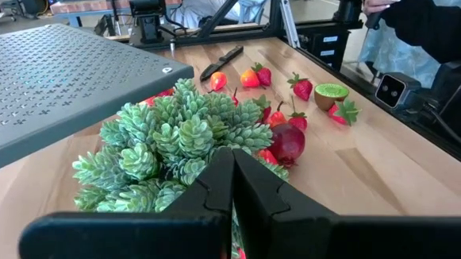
left/right shift for the plant at pixel (x=163, y=140): 39 mm to the left
left/right shift for the perforated metal stand at pixel (x=45, y=79): 167 mm to the left
the perforated metal stand at pixel (x=45, y=79) offset from the gripper tips along pointing direction: 146 mm
the plant at pixel (x=163, y=140) offset from the gripper tips along pointing direction: 55 mm
